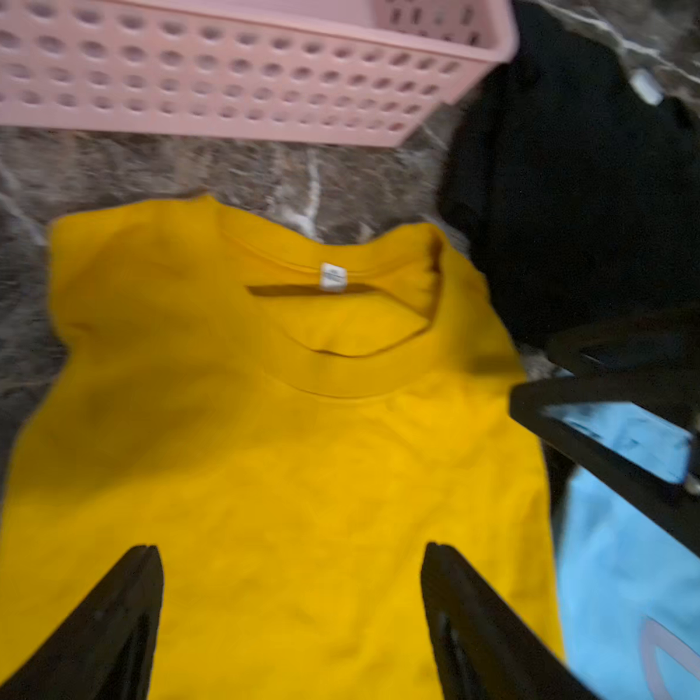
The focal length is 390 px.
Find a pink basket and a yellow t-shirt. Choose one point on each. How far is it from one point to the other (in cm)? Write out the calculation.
Pink basket: pixel (329, 71), depth: about 18.5 cm
Yellow t-shirt: pixel (271, 426), depth: about 19.0 cm
Offset across the image: about 16.0 cm
Depth offset = 19.0 - 18.5 = 0.5 cm
Distance = sqrt(offset across the image^2 + depth offset^2) = sqrt(16.0^2 + 0.5^2) = 16.0 cm
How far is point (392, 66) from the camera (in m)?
0.186
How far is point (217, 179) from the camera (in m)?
0.217
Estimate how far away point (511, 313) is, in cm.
25.5
